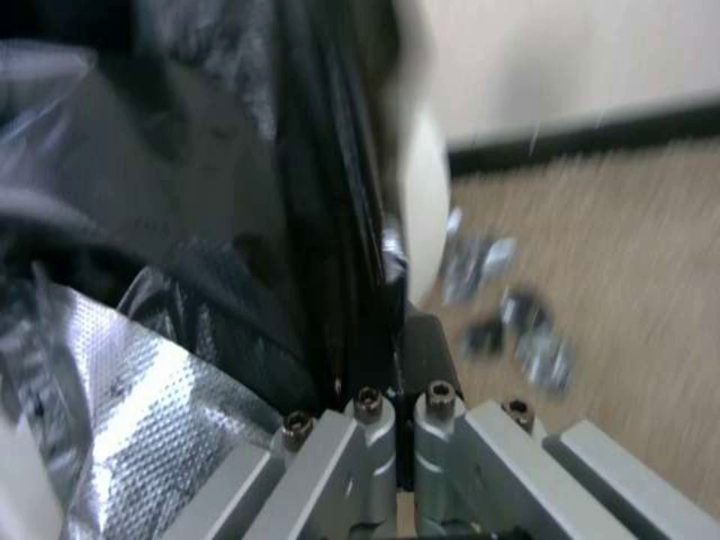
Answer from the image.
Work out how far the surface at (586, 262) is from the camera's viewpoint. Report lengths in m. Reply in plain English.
The estimated depth of the surface at (586, 262) from the camera is 0.450 meters.

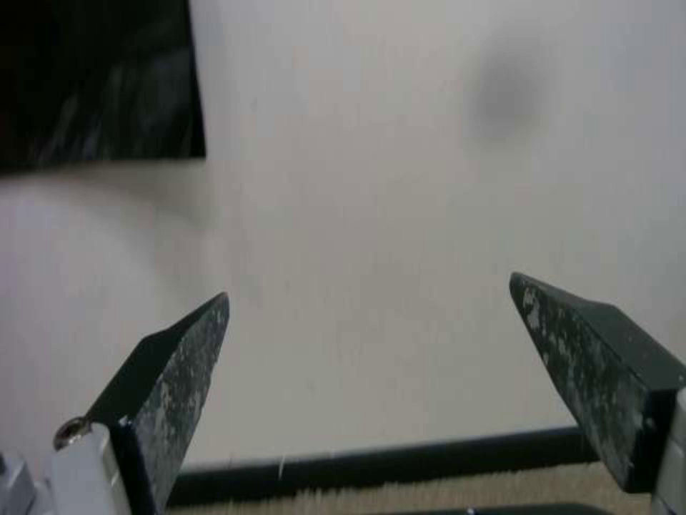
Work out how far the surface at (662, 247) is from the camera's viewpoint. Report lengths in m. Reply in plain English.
The estimated depth of the surface at (662, 247) from the camera is 0.535 meters.

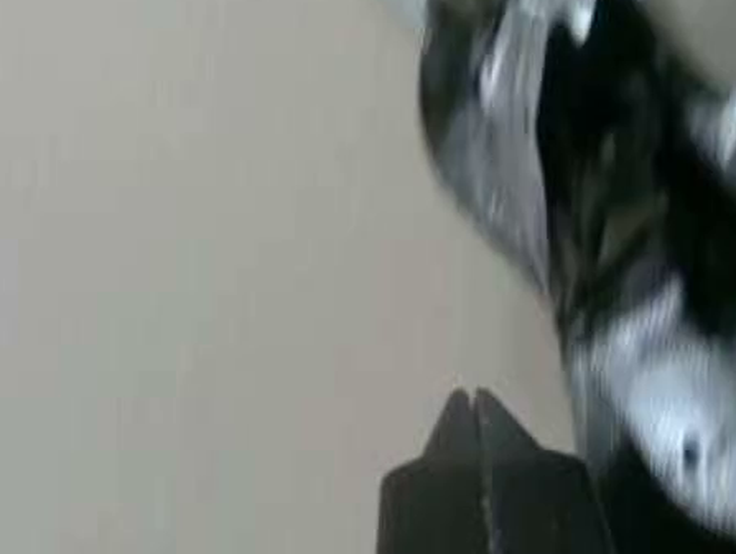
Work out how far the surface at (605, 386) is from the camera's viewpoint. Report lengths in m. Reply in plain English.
The estimated depth of the surface at (605, 386) from the camera is 0.136 meters.

